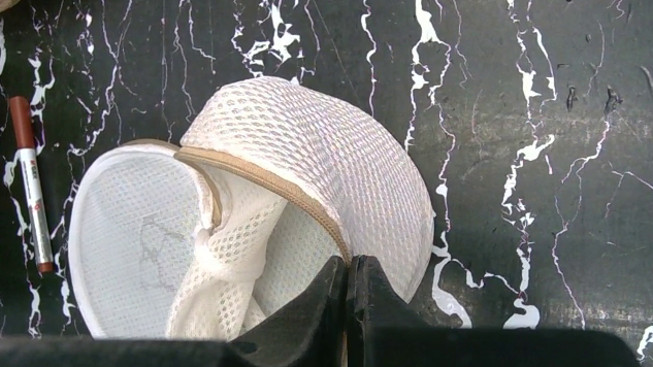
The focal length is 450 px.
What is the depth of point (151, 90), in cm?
32.9
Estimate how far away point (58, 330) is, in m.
0.362
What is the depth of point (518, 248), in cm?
26.5
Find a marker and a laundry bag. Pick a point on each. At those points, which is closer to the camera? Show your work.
Marker: pixel (19, 106), depth: about 35.2 cm
Laundry bag: pixel (210, 224), depth: about 24.5 cm
Depths: 24.5 < 35.2
Answer: laundry bag
